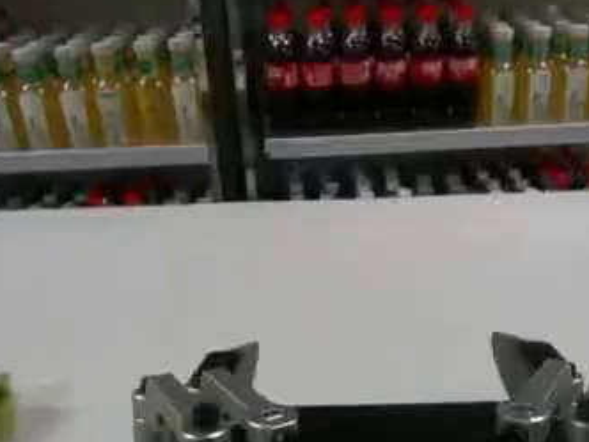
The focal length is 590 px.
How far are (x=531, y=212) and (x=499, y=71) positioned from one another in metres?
0.59

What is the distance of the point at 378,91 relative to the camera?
45.11 inches

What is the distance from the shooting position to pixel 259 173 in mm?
1133

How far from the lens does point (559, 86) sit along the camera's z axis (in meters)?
1.11

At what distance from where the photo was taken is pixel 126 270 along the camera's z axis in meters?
0.55

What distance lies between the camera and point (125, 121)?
3.892ft

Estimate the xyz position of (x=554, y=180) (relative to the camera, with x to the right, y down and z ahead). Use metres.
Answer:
(0.547, -0.086, 1.182)

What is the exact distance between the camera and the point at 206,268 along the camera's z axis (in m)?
0.54

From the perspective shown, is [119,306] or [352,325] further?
[119,306]

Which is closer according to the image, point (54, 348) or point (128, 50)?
point (54, 348)

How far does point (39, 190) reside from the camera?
4.730ft

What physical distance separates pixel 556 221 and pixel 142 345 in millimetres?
412

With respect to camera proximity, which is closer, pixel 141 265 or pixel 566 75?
pixel 141 265

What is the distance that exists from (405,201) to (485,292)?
20.4 centimetres

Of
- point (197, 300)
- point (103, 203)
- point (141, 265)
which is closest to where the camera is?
point (197, 300)

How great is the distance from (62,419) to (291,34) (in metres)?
0.90

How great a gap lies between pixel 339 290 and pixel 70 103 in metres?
0.88

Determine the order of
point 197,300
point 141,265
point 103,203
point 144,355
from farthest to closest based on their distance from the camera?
1. point 103,203
2. point 141,265
3. point 197,300
4. point 144,355

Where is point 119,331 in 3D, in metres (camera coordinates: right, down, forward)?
(-0.130, 0.083, 0.458)

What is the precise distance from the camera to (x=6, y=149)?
1213 millimetres

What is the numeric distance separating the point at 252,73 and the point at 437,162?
49.4 centimetres

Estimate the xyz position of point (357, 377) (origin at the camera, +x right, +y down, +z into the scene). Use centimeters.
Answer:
(4.2, 10.1, 37.8)

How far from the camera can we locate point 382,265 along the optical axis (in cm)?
51.9
